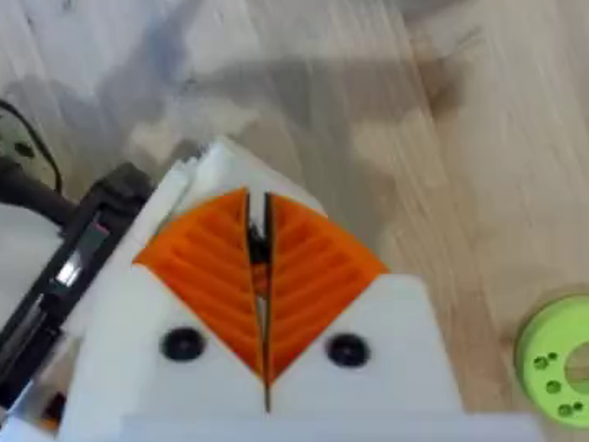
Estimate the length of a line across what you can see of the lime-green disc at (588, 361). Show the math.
Physical size ≈ 8.9 cm
Edges: (588, 296), (588, 426)
Size in the image = 426 - 296 = 130 px
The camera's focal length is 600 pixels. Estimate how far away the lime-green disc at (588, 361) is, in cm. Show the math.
Distance from the camera = focal length · physical size / size in the image = 600 · 8.9 / 130 = 41.1 cm
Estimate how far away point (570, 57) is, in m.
0.378
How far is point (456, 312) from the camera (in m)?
0.408
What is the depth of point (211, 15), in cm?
37.9
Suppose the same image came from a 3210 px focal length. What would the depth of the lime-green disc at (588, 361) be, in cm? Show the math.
Distance from the camera = focal length · physical size / size in the image = 3210 · 8.9 / 130 = 219.8 cm
